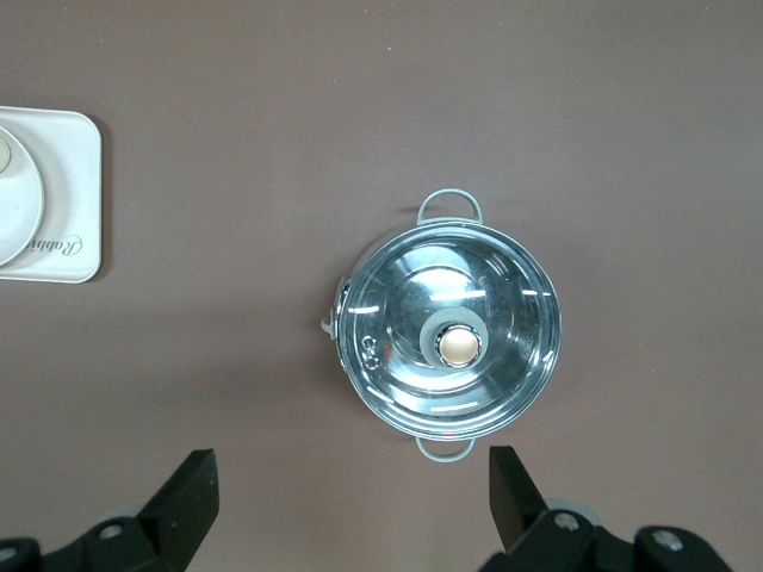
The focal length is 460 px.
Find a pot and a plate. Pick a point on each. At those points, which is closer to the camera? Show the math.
Pot: at (444, 322), depth ≈ 46.1 cm
Plate: at (22, 196), depth ≈ 59.9 cm
Comparison: 46.1 < 59.9
Answer: pot
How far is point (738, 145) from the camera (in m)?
0.618
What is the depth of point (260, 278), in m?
0.624
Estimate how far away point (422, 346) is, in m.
0.472
